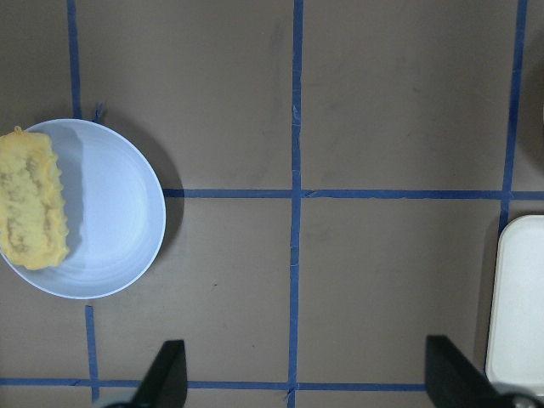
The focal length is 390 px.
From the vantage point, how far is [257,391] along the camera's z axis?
0.491 meters

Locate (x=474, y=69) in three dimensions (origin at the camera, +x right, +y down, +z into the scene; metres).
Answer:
(0.215, -0.144, 0.426)

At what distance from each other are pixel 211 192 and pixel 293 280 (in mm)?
143

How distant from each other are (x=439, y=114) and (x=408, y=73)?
0.186ft

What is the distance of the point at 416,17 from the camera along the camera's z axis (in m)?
0.419

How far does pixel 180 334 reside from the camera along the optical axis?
481 millimetres

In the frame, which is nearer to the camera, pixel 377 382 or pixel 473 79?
pixel 473 79

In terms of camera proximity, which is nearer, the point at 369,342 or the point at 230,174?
the point at 230,174

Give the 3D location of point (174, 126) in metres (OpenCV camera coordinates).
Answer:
(-0.115, -0.084, 0.441)

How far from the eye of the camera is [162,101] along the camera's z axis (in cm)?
43.7

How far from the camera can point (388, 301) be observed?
1.543 ft

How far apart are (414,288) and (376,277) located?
0.048 metres

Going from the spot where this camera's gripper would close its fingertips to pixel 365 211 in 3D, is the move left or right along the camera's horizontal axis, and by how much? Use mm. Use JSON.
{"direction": "right", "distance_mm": 91}

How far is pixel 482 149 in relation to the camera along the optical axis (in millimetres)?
440

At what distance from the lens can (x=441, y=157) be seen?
1.451ft

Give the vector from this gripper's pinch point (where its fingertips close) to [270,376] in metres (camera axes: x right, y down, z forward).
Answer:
(-0.019, 0.157, 0.328)

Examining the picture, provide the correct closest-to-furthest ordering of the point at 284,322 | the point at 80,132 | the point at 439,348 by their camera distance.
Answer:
1. the point at 439,348
2. the point at 80,132
3. the point at 284,322

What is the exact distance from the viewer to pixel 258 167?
17.59 inches

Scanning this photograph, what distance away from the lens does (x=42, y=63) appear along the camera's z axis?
1.416ft

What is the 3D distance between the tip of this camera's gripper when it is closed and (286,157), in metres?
0.305

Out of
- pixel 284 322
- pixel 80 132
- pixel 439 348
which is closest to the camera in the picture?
pixel 439 348

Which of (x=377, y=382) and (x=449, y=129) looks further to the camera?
(x=377, y=382)

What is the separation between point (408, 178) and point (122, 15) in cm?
36.1

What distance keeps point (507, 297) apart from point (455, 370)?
41.2 cm

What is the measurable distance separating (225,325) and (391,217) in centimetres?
23.7

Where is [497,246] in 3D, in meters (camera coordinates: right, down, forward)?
(0.257, 0.052, 0.457)

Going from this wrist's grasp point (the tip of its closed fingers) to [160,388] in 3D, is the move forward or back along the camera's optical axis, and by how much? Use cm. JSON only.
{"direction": "back", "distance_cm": 4.5}
